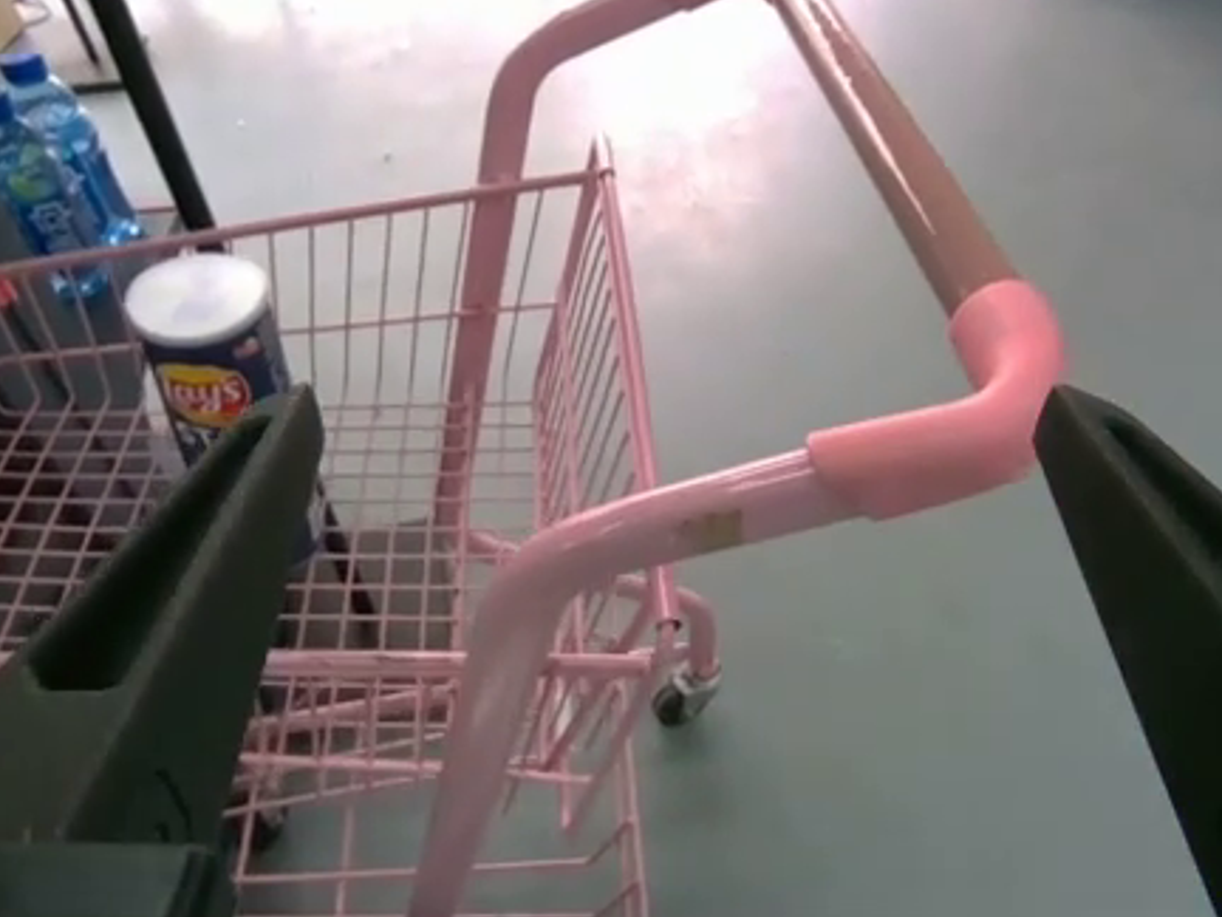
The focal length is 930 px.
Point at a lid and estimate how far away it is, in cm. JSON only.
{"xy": [193, 298], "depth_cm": 45.5}
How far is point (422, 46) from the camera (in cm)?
256.6
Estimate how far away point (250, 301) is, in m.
0.46
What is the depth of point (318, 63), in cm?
252.2
